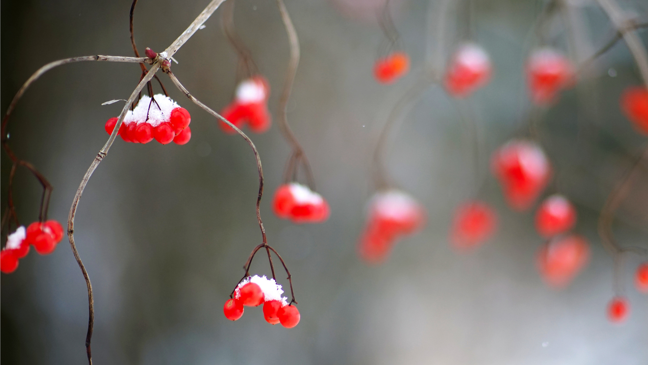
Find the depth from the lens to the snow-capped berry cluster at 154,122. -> 7.8 inches
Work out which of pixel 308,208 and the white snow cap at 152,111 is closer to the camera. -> the white snow cap at 152,111
